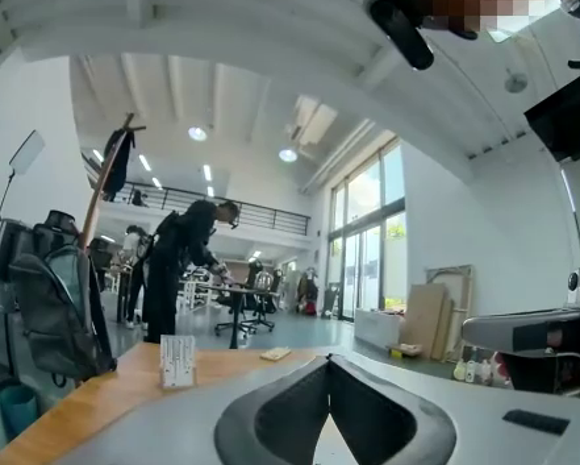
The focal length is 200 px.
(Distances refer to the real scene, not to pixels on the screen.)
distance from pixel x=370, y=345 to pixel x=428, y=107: 10.3 feet.
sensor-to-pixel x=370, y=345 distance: 8.2 feet.
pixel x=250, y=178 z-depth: 20.0 feet.
